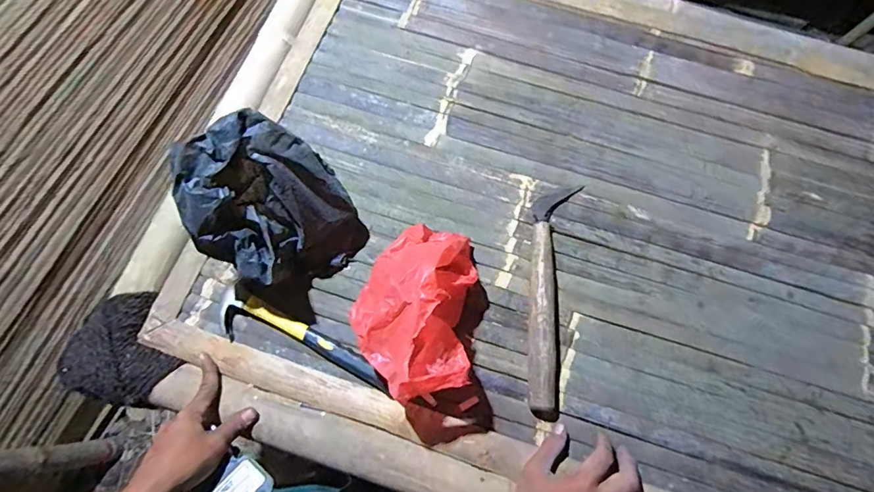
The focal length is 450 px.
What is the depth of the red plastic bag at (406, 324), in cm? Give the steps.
Endpoints: (414, 224), (414, 398)
Physical span ≈ 21.2 cm
Span in pixels = 398 - 224 = 174 px
Distance from the camera = focal length × physical span / span in pixels = 450 × 21.2 / 174 = 54.8 cm
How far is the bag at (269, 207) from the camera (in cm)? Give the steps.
Endpoints: (230, 113), (324, 278)
Physical span ≈ 23.5 cm
Span in pixels = √((324 - 230)² + (278 - 113)²) = 190 px
Distance from the camera = focal length × physical span / span in pixels = 450 × 23.5 / 190 = 55.7 cm
